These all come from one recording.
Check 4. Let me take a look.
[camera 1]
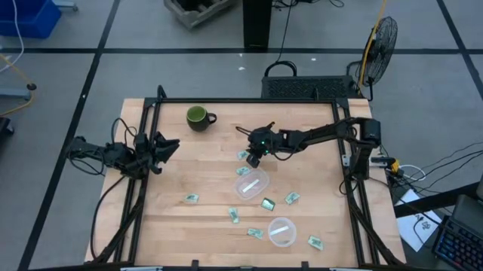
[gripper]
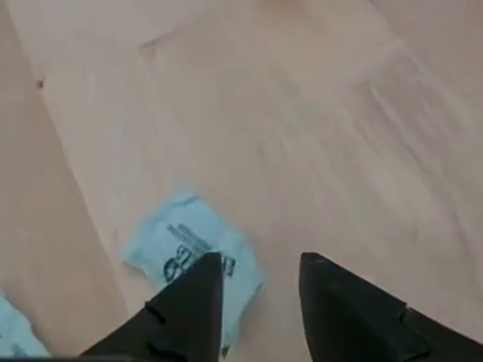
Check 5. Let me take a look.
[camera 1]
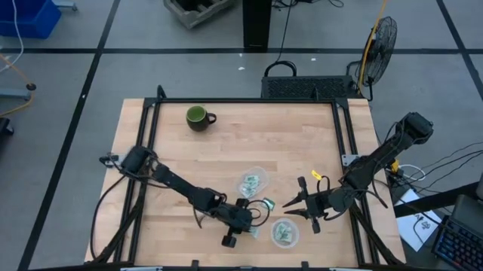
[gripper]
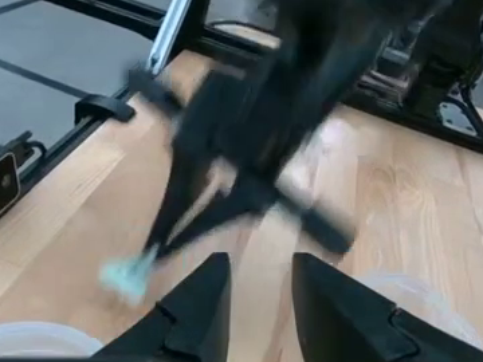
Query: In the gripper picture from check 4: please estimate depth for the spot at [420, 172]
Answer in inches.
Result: I'd say 6.1in.
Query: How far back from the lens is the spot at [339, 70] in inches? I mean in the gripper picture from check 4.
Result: Its depth is about 6.9in.
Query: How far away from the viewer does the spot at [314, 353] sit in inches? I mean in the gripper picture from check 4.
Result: 3.7in, roughly.
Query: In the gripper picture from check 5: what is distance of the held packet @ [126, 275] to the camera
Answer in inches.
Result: Its depth is about 10.9in.
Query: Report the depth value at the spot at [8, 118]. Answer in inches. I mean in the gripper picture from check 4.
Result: It's roughly 7.1in from the lens.
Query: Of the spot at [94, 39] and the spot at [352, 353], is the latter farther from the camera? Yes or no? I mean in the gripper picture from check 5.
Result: no
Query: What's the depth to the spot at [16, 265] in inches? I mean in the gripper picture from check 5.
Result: Looks like 11.5in.
